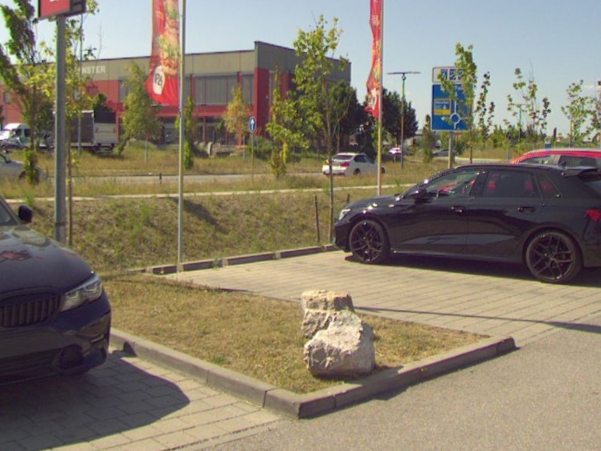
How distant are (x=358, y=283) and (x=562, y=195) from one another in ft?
8.98

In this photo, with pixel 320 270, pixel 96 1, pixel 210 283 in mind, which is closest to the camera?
pixel 210 283

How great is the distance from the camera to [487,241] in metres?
9.99

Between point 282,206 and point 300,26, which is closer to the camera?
point 300,26

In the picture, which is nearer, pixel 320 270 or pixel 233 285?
pixel 233 285

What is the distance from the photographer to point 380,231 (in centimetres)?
1108

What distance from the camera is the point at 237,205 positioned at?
21.4m

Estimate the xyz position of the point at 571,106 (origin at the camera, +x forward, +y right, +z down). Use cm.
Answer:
(3406, 1182, -504)

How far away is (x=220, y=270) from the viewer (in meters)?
10.3

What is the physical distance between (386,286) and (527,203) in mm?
2120

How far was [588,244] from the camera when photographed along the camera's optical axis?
9.34 metres

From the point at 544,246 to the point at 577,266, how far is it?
0.61m

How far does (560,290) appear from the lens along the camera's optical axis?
29.6ft

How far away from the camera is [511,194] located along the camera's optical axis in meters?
9.92

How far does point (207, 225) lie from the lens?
1968 cm

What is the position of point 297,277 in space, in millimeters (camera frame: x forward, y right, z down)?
(9691, -44, 619)

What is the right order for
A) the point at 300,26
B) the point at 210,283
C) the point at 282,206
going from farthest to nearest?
1. the point at 282,206
2. the point at 300,26
3. the point at 210,283

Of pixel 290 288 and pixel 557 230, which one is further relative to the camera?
pixel 557 230

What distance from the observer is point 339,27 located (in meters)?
19.0

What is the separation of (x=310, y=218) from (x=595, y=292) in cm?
1401

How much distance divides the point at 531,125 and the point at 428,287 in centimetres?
2237

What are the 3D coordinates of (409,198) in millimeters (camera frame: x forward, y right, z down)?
(10766, 1493, -365)

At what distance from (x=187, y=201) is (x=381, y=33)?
7326 millimetres
